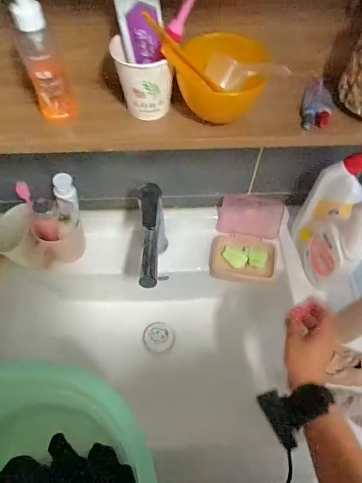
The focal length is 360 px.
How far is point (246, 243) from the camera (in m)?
0.672
